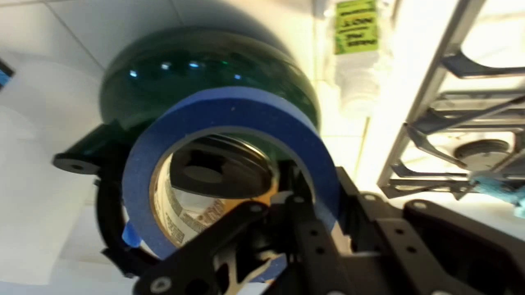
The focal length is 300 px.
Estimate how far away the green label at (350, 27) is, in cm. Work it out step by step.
Actual size ≈ 2.7 cm
Endpoints: (335, 27), (377, 27)
Size in pixels = 377 - 335 = 42 px
Depth = focal length * actual size / size in pixels = 300 * 2.7 / 42 = 19.3 cm
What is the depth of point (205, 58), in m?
0.220
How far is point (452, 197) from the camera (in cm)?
56.4
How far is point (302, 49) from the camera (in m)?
0.274
